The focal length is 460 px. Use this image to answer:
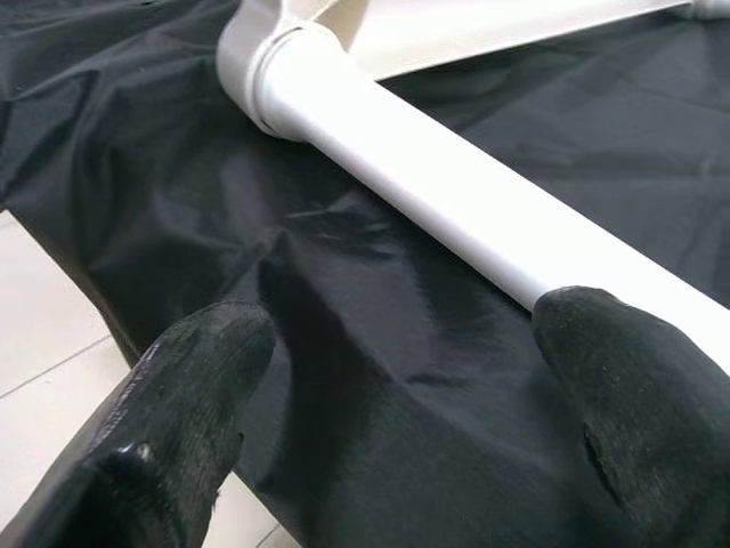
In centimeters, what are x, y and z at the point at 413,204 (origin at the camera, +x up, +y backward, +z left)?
(2.1, -15.0, -1.6)

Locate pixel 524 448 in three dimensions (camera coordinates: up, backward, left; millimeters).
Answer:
(-49, -125, -44)

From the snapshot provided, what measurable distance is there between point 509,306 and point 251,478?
0.102m

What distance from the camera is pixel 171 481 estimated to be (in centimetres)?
6.1

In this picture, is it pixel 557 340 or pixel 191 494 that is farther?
pixel 557 340

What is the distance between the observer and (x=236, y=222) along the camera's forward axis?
18.8 centimetres

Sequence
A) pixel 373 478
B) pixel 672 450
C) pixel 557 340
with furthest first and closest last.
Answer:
pixel 373 478, pixel 557 340, pixel 672 450

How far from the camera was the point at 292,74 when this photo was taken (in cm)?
17.2

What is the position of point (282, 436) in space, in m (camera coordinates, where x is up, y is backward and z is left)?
(-0.052, -0.142, 0.025)

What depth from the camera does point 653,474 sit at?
6.6 cm

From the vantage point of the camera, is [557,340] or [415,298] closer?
[557,340]

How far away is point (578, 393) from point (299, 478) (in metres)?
0.088

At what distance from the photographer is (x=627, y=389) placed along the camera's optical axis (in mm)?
71

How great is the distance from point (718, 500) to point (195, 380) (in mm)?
70

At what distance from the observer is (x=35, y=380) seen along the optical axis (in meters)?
0.834

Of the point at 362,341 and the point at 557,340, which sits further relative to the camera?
the point at 362,341

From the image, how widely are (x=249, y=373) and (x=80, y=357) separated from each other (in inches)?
37.21

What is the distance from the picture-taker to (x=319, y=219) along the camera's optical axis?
18.6cm

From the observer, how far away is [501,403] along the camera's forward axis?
0.134 m

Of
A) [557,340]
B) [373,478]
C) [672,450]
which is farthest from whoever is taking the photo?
[373,478]

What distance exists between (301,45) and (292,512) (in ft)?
0.535

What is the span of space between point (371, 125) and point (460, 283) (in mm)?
65

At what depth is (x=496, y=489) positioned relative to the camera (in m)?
0.118
